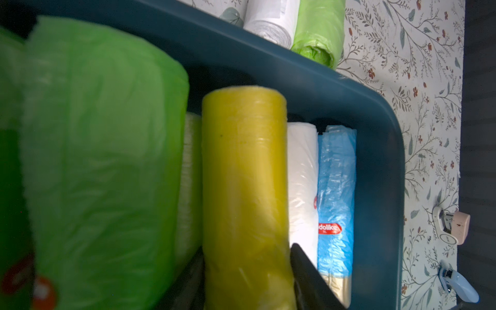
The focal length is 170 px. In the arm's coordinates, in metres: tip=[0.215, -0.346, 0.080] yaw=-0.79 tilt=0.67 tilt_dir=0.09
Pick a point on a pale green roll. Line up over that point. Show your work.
Pale green roll: pixel (190, 162)
Spot straight below the gripper: (247, 252)
Offset right in the picture ≈ -0.029 m
Offset up in the picture ≈ 0.046 m
Picture right, in the arm's axes = (cos(yaw), sin(yaw)) = (cos(-0.79), sin(-0.79)) = (0.704, -0.710)
Picture up, in the arm's axes = (-sin(yaw), cos(yaw)) = (0.710, 0.704)
Move = offset right × picture right + offset up × picture up = -0.029 × (0.704, -0.710) + 0.046 × (0.710, 0.704) = (0.012, 0.053) m
Goal = tip + move = (0.215, -0.346) + (0.012, 0.053) = (0.227, -0.293) m
Length of the move = √(0.012² + 0.053²) = 0.054 m
Lined up before moving (within 0.02 m)? 0.054 ≥ 0.02, so no
